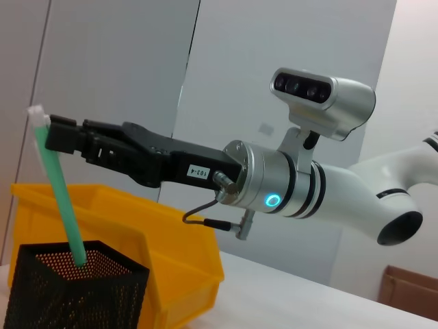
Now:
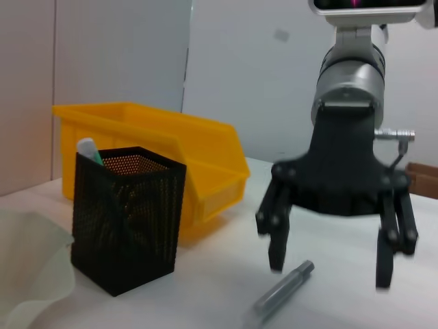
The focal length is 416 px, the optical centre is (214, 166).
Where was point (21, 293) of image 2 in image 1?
out of view
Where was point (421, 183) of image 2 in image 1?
[401, 289]
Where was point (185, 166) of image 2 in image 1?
[148, 270]
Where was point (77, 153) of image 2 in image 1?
[22, 246]
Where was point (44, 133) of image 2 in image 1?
[0, 212]
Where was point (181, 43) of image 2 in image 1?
[165, 129]
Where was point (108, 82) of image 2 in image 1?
[82, 162]
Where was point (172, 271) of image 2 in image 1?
out of view
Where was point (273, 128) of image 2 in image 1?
[253, 223]
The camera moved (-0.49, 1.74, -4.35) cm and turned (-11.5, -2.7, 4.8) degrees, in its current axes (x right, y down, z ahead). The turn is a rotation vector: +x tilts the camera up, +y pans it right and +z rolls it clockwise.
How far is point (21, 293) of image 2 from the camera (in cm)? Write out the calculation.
In image 1: out of view, so can't triangulate
Depth by eye: about 32.5 cm
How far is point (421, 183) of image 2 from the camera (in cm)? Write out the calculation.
In image 1: (401, 289)
Lens distortion: small
Corrected for the turn = (401, 289) rotated by (11.5, 2.7, -4.8) degrees = (424, 188)
Disparity in y = 188 - 183 = 5 px, too small to triangulate
Depth by eye: about 237.7 cm
